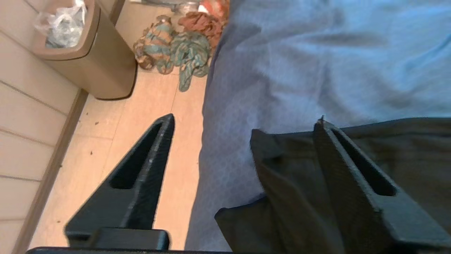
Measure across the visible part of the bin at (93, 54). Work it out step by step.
Physical span: about 24.6 cm
Opposite edges: (62, 75), (121, 36)
Span in pixels = sqrt((121 - 62)^2 + (75 - 36)^2) = 71 px
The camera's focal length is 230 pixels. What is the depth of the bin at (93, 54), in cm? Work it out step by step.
Distance from the camera = focal length * physical span / span in pixels = 230 * 24.6 / 71 = 79.7 cm
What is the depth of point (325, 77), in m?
0.22
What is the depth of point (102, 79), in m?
0.81
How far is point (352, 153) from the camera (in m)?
0.10
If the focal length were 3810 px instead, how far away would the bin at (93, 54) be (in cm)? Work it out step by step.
Distance from the camera = focal length * physical span / span in pixels = 3810 * 24.6 / 71 = 1320.1 cm
